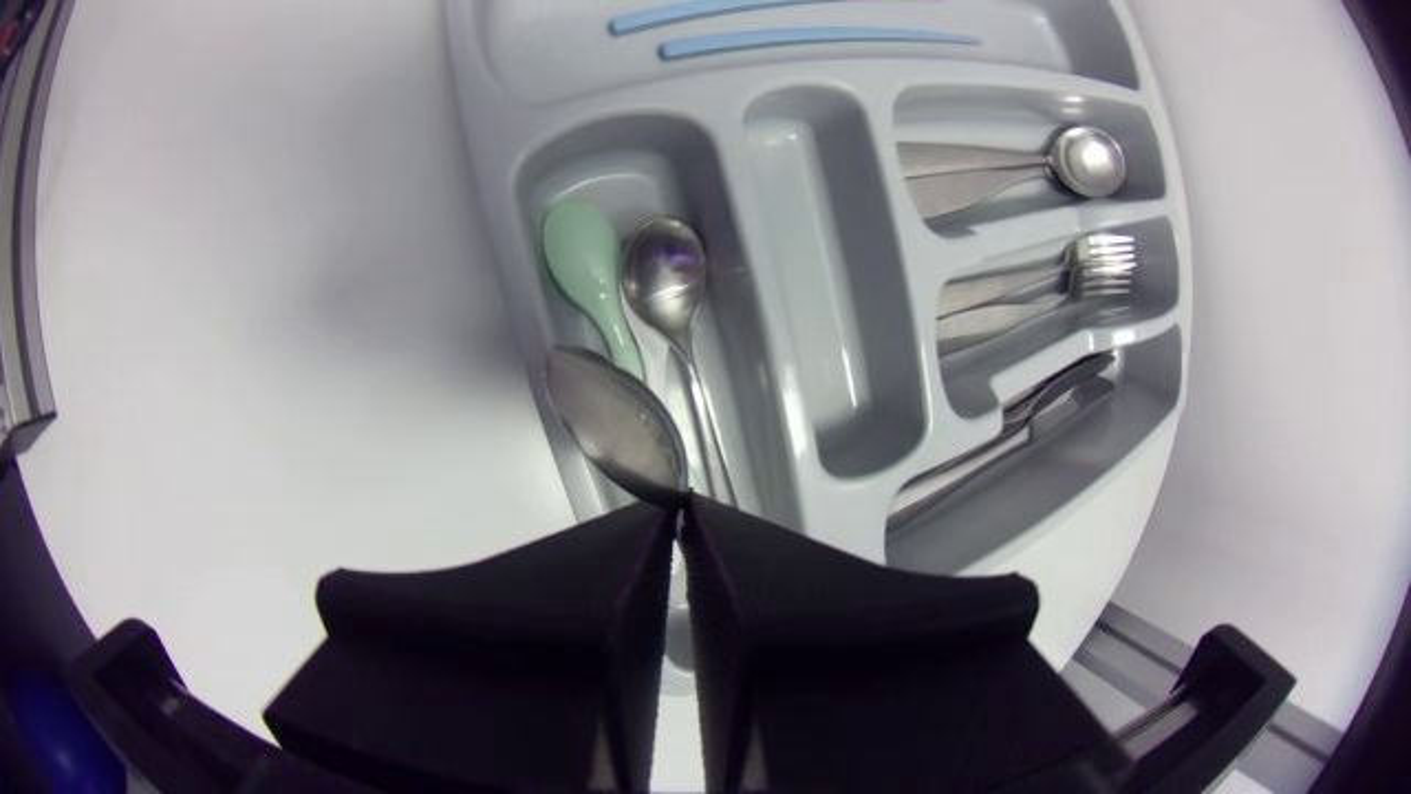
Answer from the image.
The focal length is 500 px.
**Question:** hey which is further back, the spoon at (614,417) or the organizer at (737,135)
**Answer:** The organizer.

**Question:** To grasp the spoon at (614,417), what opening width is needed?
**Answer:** 1.7 centimeters.

